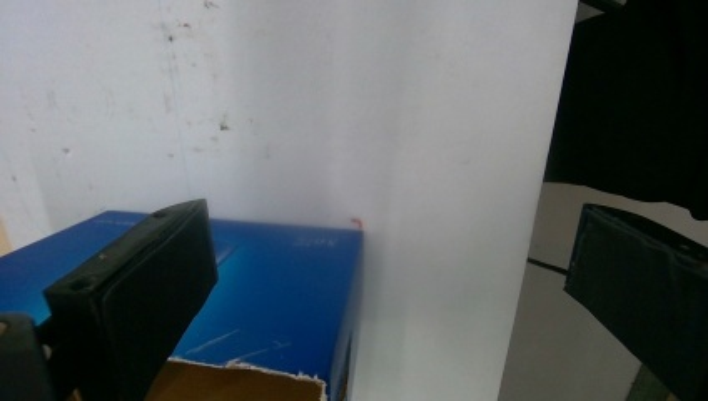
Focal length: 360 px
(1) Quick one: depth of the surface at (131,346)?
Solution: about 6.4 cm
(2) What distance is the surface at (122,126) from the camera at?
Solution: about 30.8 cm
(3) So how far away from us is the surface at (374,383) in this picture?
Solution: about 37.1 cm
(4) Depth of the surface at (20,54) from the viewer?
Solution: about 29.6 cm
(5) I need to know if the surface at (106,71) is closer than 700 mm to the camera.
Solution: yes
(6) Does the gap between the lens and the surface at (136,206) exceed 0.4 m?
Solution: no
